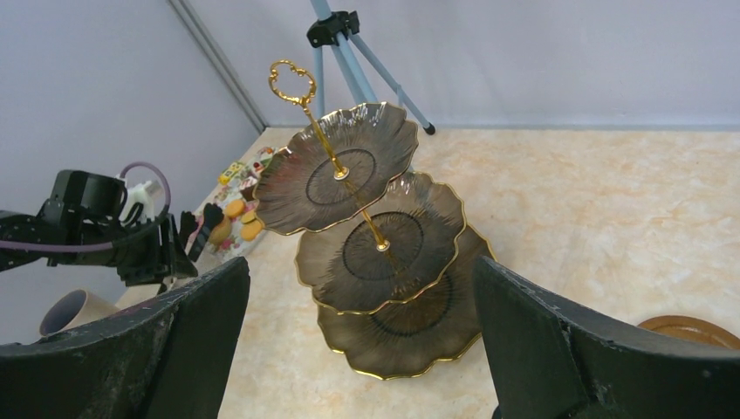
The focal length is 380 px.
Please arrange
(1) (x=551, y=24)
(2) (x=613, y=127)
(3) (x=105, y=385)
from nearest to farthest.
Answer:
(3) (x=105, y=385) → (1) (x=551, y=24) → (2) (x=613, y=127)

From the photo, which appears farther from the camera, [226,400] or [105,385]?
[226,400]

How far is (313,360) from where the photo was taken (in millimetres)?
517

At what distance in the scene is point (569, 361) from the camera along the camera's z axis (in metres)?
0.079

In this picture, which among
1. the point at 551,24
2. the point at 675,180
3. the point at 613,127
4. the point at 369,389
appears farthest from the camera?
the point at 613,127

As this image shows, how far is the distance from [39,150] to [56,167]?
0.122 ft

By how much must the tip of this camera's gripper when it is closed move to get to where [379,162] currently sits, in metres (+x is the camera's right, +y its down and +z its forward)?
(0.012, -0.067, 0.207)

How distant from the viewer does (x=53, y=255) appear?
43.5cm

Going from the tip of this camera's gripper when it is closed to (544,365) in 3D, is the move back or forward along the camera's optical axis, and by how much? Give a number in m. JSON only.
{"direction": "back", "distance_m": 0.059}

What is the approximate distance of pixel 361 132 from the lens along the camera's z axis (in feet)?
1.265

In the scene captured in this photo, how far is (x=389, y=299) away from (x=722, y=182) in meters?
0.463

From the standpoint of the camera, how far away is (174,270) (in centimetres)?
56.6

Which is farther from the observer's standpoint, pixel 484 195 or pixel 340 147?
pixel 484 195

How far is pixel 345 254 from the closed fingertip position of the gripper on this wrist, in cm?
31.1

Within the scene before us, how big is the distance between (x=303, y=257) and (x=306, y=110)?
193 mm

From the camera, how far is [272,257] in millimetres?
677

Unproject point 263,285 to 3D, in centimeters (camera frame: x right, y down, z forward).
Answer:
(-18.0, 12.5, 64.0)

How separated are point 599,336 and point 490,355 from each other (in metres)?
0.059

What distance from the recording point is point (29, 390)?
5.1 centimetres

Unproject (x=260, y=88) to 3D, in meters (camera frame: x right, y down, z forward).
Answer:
(-0.278, -0.313, 0.952)

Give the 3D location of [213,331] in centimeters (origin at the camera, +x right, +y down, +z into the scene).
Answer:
(-4.7, 3.6, 11.2)

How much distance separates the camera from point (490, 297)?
0.417 ft

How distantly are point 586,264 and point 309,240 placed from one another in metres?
0.349

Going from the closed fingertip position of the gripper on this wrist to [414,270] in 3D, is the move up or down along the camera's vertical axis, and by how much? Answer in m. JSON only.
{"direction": "down", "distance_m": 0.040}

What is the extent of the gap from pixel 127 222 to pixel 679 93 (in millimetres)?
826

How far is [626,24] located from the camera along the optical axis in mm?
514

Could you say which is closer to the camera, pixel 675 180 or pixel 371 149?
pixel 371 149
